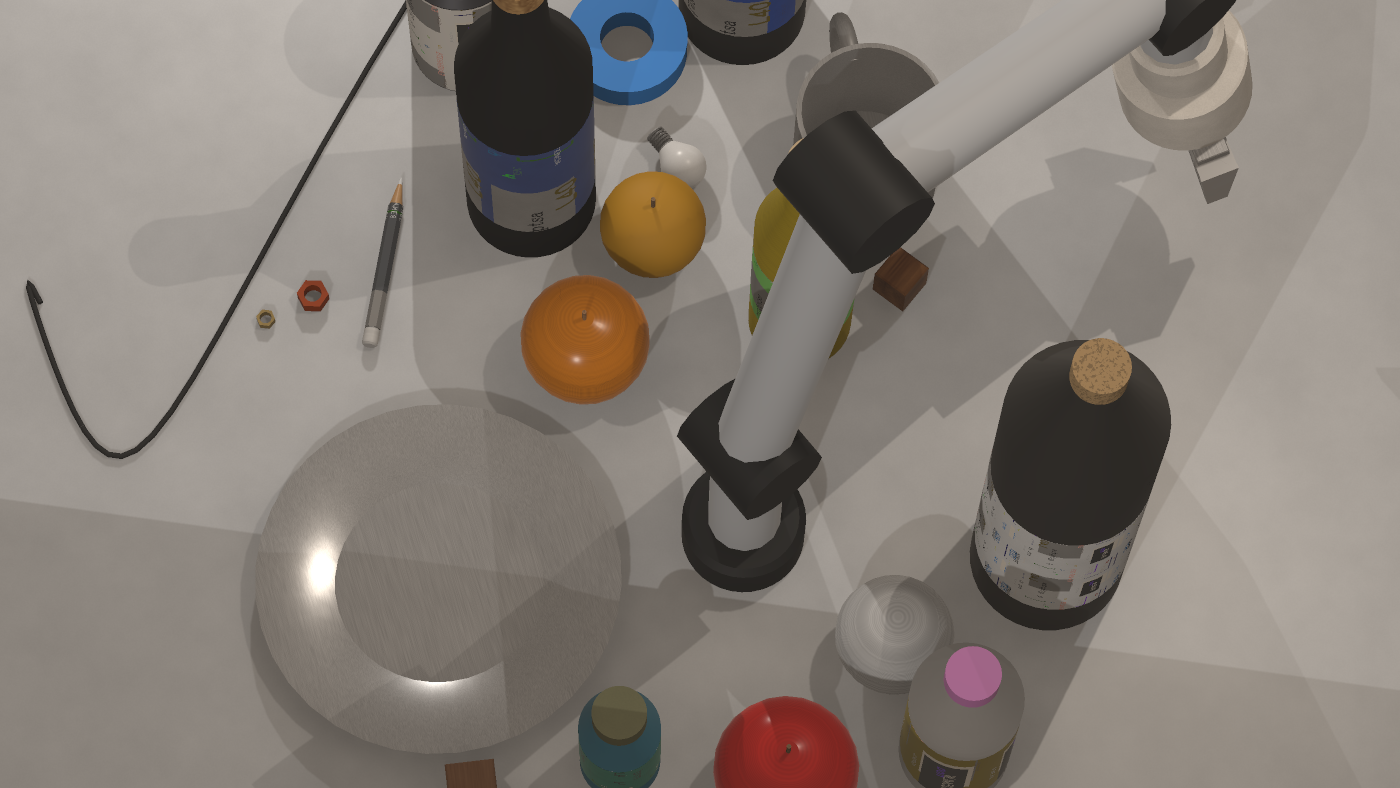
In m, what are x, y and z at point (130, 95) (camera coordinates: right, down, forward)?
(-0.337, -0.177, 2.534)

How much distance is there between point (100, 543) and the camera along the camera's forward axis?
2438mm

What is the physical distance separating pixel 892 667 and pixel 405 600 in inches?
11.10

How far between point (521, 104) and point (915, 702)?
38.6cm

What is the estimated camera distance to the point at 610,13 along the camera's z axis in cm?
253.5

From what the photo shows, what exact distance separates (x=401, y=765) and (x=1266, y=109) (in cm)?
64.5

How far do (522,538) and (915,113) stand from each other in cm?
47.2

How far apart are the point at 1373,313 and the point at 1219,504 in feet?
0.496

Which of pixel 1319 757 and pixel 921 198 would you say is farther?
pixel 1319 757

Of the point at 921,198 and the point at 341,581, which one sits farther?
the point at 341,581

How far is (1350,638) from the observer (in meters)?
2.428

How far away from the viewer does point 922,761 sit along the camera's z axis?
7.679 ft

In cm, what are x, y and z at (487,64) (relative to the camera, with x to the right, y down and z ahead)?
(-11.4, -17.7, 230.3)

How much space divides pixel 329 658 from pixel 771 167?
1.296 feet

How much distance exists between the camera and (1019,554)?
2323 mm

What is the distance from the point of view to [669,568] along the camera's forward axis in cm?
243.7

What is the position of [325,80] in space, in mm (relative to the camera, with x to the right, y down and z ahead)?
(-222, -186, 2539)

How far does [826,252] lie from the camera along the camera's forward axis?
207.4 centimetres

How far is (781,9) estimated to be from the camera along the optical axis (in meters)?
2.488

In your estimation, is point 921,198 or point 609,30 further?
point 609,30

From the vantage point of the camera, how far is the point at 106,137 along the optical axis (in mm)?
2524
